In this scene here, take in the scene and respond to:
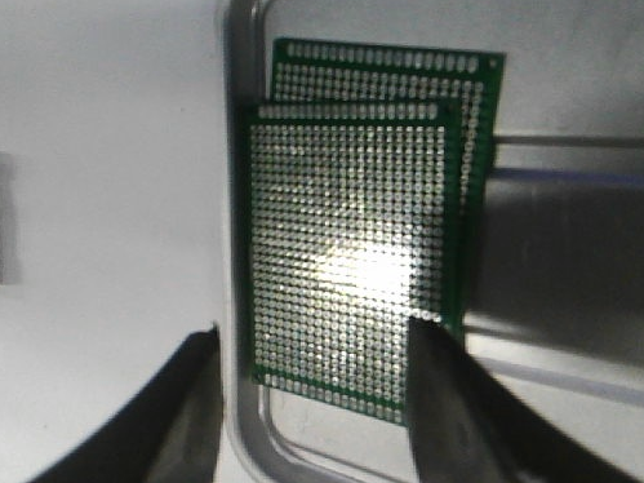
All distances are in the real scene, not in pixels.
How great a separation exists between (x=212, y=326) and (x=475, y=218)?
0.306 ft

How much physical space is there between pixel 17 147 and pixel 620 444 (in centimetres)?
21.7

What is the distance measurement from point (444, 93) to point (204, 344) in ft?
0.252

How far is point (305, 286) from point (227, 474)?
0.075 metres

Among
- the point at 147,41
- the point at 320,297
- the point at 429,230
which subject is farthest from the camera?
the point at 147,41

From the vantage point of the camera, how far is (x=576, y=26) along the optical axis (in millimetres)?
126

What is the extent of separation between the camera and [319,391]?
17.7cm

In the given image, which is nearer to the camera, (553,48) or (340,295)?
(553,48)

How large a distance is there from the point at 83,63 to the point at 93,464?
6.61 inches

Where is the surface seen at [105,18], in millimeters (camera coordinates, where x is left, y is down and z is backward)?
(70, -72, -200)

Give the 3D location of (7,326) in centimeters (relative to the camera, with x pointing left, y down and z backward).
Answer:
(13.0, 3.5, -26.2)

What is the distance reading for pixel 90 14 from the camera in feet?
0.667

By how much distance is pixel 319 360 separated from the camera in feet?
0.574

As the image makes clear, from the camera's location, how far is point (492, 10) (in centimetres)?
13.3

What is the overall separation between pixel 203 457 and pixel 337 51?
0.099 m

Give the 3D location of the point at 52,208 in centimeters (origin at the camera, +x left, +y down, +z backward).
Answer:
(10.0, -1.2, -23.2)

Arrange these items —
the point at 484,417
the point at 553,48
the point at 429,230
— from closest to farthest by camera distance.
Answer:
1. the point at 484,417
2. the point at 553,48
3. the point at 429,230

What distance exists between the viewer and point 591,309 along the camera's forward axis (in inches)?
5.32

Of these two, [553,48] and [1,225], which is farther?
[1,225]

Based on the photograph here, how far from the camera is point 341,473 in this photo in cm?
17.9

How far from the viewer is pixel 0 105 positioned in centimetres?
23.8

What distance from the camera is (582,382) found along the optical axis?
0.456 ft

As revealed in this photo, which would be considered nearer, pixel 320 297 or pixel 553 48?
pixel 553 48
